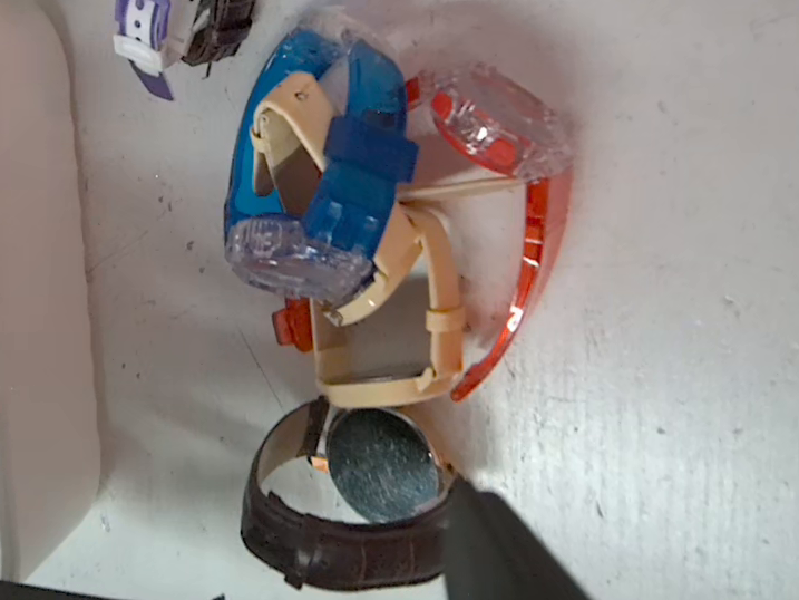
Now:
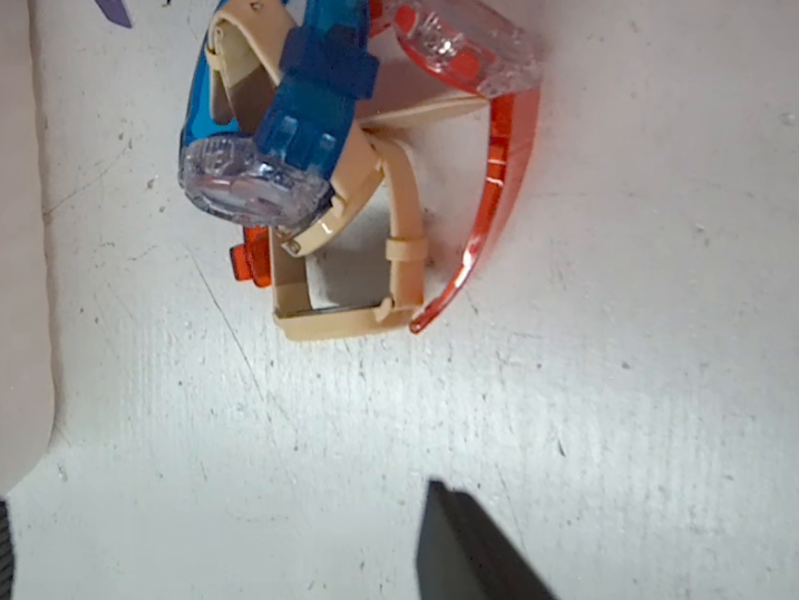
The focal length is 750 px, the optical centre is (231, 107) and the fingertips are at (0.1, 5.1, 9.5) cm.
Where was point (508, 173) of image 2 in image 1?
[544, 250]
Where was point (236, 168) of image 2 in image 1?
[285, 251]
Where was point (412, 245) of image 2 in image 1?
[451, 315]
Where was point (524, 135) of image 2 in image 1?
[558, 213]
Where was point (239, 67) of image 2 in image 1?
[282, 149]
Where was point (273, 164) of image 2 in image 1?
[320, 247]
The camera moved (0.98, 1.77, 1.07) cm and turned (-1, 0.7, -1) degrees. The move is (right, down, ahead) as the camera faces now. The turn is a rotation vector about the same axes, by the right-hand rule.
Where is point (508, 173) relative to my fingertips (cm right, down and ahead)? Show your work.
In image 1: (544, 250)
Lens distortion: small, but non-square pixels can throw off triangulation
Estimated depth: about 20.3 cm
Right of the camera = (x - centre x) * depth / focal length = (508 - 231) * 20.3 / 750 = 7.5 cm
Down from the camera = (y - centre y) * depth / focal length = (173 - 107) * 20.3 / 750 = 1.8 cm
From the fingertips = (right, down, depth) - fingertips = (7.5, 1.8, 20.3) - (0.1, 5.1, 9.5) = (7.4, -3.3, 10.8) cm
Between the fingers? no
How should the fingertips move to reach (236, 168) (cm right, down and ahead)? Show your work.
In image 1: (285, 251)
Lens distortion: small, but non-square pixels can throw off triangulation
Estimated depth: about 19.5 cm
Right of the camera = (x - centre x) * depth / focal length = (236 - 231) * 19.5 / 750 = 0.1 cm
Down from the camera = (y - centre y) * depth / focal length = (168 - 107) * 19.5 / 750 = 1.6 cm
From the fingertips = (right, down, depth) - fingertips = (0.1, 1.6, 19.5) - (0.1, 5.1, 9.5) = (0.0, -3.5, 10.0) cm
Between the fingers? no
